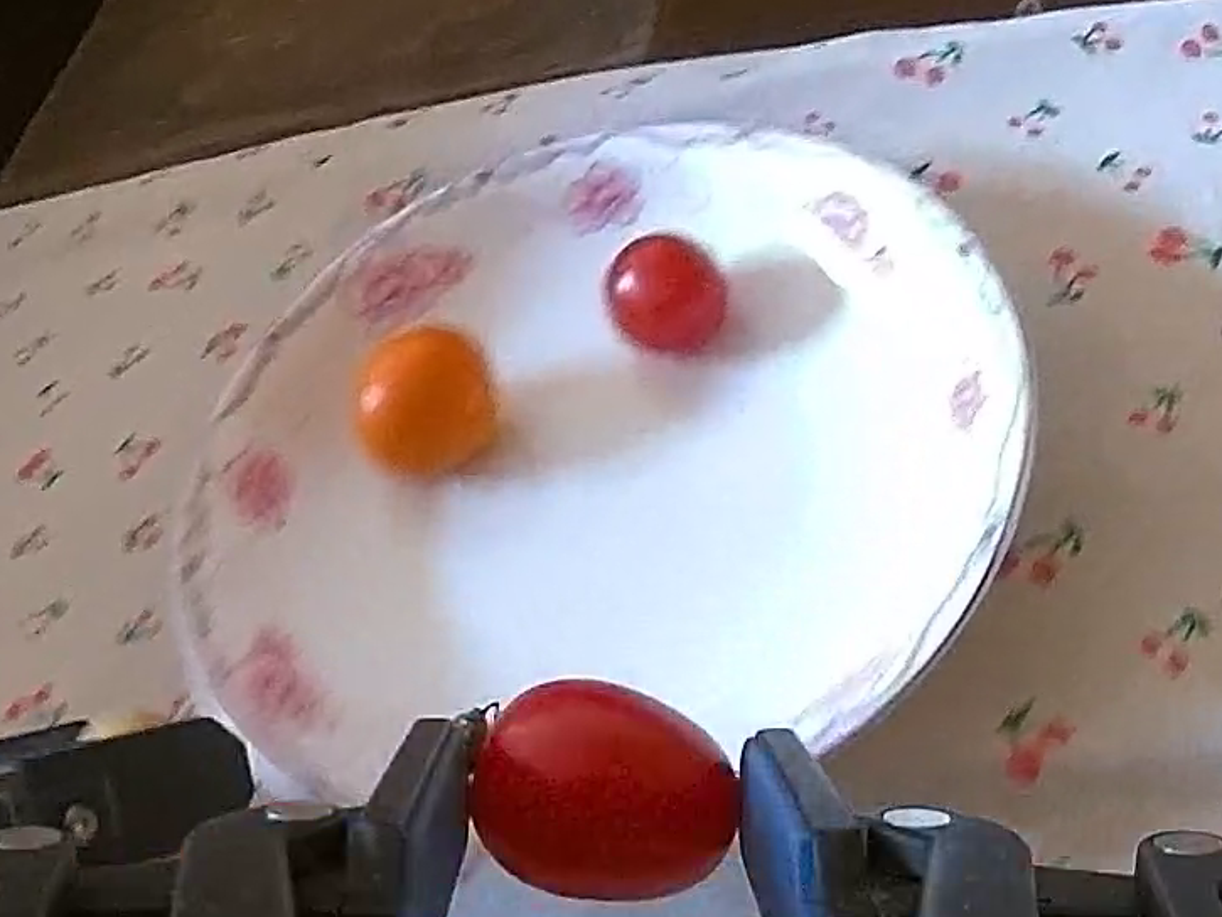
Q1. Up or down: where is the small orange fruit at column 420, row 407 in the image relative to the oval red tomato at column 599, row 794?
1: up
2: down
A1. 1: up

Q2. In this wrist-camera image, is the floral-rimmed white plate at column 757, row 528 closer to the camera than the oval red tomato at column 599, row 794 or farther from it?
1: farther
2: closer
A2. 1: farther

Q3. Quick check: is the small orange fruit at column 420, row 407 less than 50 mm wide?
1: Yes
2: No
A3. 1: Yes

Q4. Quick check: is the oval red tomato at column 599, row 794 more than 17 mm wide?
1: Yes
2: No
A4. 1: Yes

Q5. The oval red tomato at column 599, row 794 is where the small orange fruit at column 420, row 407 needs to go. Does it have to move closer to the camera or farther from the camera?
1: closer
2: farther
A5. 1: closer

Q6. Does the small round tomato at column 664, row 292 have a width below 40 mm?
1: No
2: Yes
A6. 2: Yes

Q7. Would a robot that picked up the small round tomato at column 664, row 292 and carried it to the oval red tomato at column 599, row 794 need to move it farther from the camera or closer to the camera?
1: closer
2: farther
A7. 1: closer

